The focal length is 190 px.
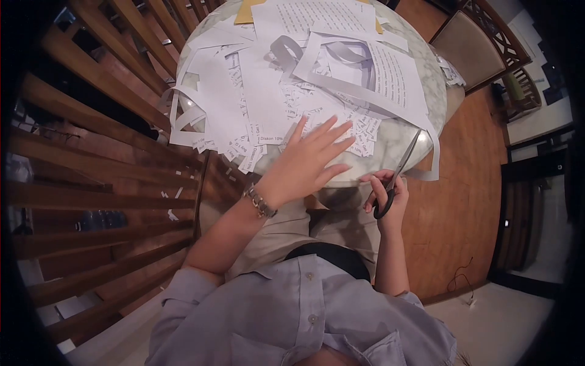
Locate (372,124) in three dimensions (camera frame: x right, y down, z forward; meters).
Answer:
(0.139, -0.100, 0.299)

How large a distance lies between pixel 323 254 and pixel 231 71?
388 millimetres

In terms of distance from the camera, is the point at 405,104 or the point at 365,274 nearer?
the point at 405,104

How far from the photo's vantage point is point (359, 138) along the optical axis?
298 mm

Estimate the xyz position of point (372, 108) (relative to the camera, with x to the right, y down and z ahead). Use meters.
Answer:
(0.142, -0.131, 0.301)

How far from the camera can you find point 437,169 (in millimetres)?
337

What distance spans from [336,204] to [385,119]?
0.210m

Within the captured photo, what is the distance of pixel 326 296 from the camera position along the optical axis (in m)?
0.212

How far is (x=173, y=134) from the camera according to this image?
322 mm

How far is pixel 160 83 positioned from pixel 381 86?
0.707 m

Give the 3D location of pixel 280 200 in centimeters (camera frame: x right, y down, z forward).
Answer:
(-1.6, 2.2, 22.2)

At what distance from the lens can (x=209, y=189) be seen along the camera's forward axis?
0.984 meters

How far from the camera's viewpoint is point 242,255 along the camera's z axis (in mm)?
367

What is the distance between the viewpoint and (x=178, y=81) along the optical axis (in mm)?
305

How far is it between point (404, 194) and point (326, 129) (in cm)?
15.4

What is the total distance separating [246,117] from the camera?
0.975 ft

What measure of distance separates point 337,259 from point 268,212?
0.618 ft

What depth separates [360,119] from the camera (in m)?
0.300

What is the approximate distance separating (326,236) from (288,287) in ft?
0.640
